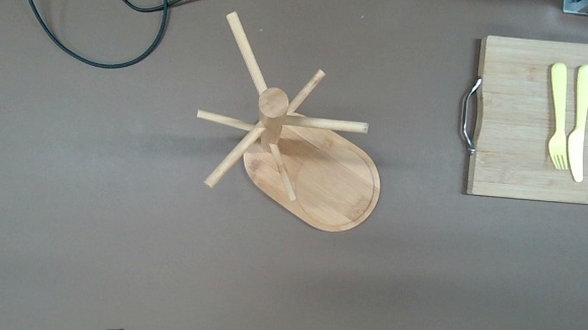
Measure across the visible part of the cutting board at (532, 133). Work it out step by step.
Real size ≈ 23.7 cm
Edges: (527, 198), (540, 41)
Size in pixels = sqrt((540 - 527)^2 + (198 - 41)^2) = 158 px
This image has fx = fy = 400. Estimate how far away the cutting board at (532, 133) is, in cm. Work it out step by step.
Depth = focal length * real size / size in pixels = 400 * 23.7 / 158 = 60.0 cm
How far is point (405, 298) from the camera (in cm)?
61.2
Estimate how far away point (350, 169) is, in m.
0.59
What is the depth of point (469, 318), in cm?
61.4
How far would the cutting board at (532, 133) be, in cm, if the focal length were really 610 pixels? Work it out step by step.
Depth = focal length * real size / size in pixels = 610 * 23.7 / 158 = 91.5 cm
